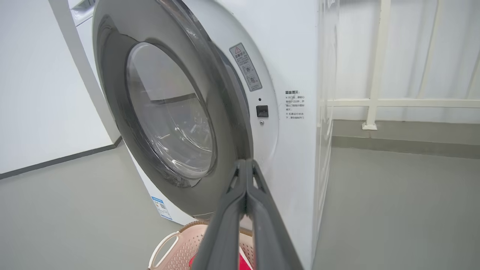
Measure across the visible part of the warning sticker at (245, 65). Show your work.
Physical size ≈ 7.9 cm
Opposite edges: (235, 45), (257, 89)
Size in pixels = sqrt((257 - 235)^2 + (89 - 45)^2) = 49 px
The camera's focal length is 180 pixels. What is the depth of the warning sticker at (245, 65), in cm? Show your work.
Distance = focal length * physical size / size in pixels = 180 * 7.9 / 49 = 29.0 cm
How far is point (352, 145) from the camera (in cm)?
95.3
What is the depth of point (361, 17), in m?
0.847
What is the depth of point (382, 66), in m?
0.846
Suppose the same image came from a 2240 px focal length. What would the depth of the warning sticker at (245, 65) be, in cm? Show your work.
Distance = focal length * physical size / size in pixels = 2240 * 7.9 / 49 = 361.1 cm
